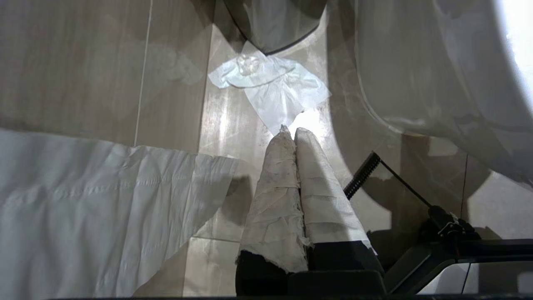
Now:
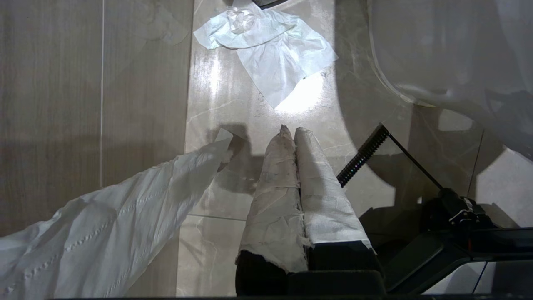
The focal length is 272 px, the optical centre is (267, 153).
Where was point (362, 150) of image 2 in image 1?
[357, 175]
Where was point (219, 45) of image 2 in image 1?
[229, 84]
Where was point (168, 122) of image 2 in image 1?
[184, 147]
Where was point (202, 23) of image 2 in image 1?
[216, 67]
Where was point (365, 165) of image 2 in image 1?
[361, 189]
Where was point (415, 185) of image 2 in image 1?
[410, 209]
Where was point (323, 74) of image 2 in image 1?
[319, 108]
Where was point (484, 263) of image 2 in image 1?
[467, 264]
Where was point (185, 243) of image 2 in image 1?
[192, 265]
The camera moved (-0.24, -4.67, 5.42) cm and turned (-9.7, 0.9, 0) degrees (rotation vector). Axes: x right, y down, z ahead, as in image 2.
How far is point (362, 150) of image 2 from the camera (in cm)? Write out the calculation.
Match in image 1: (357, 175)
Lens distortion: small
With the camera's turn undone = (357, 175) rotated by (9.7, -0.9, 0) degrees = (352, 129)
Shift in y = 129 - 150 = -21 px
Pixels from centre = 129 - 153 = -24 px
Depth = (focal length * move down - pixels from centre * move ahead) / shift = (272 * (-4.67) - (-24) * 5.42) / (-21) = (-1270.24 - (-130.08)) / (-21) = -1140.16 / (-21) = 54.3 cm
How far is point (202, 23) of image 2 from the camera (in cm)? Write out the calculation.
Match in image 1: (216, 67)
Lens distortion: small
With the camera's turn undone = (216, 67) rotated by (9.7, -0.9, 0) degrees = (208, 13)
Shift in y = 13 - 23 = -10 px
Pixels from centre = 13 - 153 = -140 px
Depth = (focal length * move down - pixels from centre * move ahead) / shift = (272 * (-4.67) - (-140) * 5.42) / (-10) = (-1270.24 - (-758.8)) / (-10) = -511.44 / (-10) = 51.1 cm
